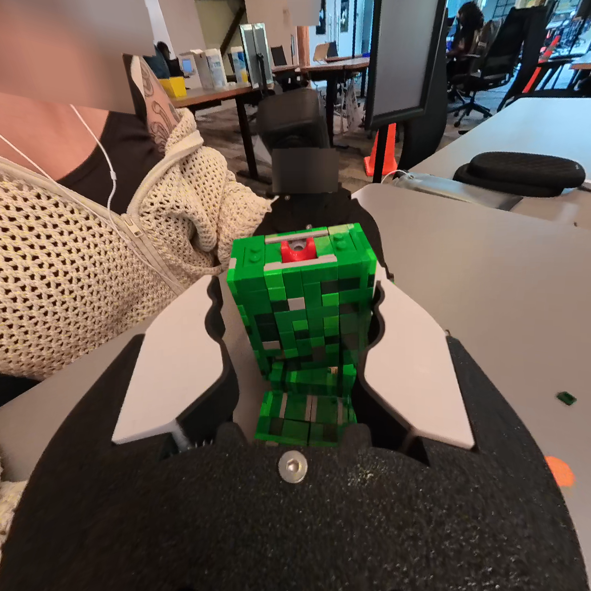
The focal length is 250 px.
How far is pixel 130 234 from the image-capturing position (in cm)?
26.9

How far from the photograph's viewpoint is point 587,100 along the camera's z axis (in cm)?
96.2

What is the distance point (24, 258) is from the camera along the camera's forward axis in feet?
0.691

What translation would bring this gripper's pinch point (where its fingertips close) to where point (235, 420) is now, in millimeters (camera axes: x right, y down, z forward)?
(-50, 113, 60)

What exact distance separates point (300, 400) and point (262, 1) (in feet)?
24.872

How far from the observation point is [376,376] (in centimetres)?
7.3

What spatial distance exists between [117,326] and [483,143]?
98.2cm

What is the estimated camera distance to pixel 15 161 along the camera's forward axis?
214 millimetres

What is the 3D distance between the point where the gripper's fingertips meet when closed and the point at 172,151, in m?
0.266

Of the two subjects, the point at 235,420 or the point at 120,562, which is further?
the point at 235,420

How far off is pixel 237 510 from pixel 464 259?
1.203ft

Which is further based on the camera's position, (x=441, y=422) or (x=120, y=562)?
(x=441, y=422)

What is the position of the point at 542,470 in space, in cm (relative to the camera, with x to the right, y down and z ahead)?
(5.3, 3.7, 5.3)

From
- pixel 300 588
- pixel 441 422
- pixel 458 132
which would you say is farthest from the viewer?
pixel 458 132

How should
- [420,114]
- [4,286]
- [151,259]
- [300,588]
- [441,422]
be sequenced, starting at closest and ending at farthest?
1. [300,588]
2. [441,422]
3. [4,286]
4. [151,259]
5. [420,114]

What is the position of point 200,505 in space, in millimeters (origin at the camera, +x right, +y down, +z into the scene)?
(-17, 37, 44)

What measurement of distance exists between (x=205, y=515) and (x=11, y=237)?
0.284m

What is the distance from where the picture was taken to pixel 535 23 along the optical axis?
6.725ft

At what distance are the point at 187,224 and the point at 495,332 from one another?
36.8 cm

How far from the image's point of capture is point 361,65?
8.382 feet

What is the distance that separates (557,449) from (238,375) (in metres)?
0.244

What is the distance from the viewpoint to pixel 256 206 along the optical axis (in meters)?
0.359

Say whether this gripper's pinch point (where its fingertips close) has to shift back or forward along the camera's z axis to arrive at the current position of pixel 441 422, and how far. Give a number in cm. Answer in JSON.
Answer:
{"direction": "back", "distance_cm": 8.2}

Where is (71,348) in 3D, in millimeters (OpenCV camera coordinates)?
(-231, 55, 256)

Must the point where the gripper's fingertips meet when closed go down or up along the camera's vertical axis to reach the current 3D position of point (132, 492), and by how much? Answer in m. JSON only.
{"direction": "down", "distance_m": 0.046}

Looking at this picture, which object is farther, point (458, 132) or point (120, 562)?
point (458, 132)

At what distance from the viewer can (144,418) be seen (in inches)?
2.41
